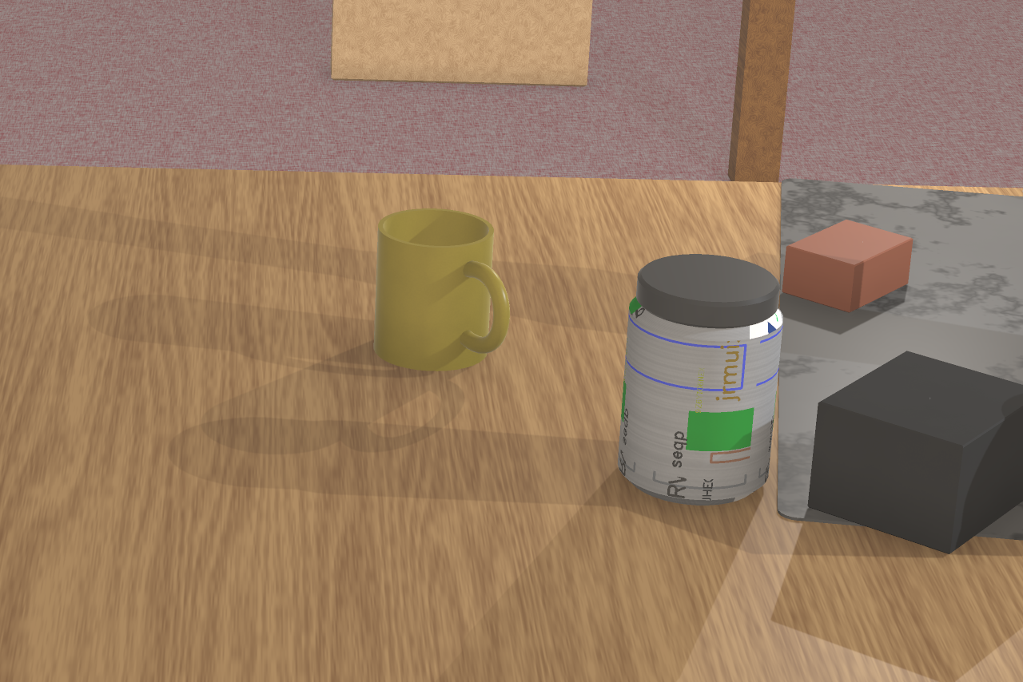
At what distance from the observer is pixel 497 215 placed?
189.5 centimetres

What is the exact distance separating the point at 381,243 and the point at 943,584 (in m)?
0.413

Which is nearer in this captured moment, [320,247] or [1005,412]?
[1005,412]

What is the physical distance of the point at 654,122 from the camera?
13.931 feet

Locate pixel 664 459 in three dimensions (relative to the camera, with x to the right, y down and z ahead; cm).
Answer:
(8.2, 6.4, 146.1)

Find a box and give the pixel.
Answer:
[920, 451]

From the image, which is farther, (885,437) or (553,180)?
(553,180)

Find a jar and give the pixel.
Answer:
[700,379]

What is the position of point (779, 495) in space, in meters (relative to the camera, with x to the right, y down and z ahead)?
(0.146, 0.084, 1.486)

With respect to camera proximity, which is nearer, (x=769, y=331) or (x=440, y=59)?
(x=769, y=331)

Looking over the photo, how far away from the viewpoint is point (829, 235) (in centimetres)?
178.8

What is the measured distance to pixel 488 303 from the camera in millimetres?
1640

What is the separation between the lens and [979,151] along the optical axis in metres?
4.195

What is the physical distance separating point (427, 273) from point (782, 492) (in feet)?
0.851

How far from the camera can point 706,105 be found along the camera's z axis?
4.348m

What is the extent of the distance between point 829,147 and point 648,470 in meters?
2.761

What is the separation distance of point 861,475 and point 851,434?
0.023 meters

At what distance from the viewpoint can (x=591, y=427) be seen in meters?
1.562

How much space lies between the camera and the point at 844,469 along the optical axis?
4.764 ft
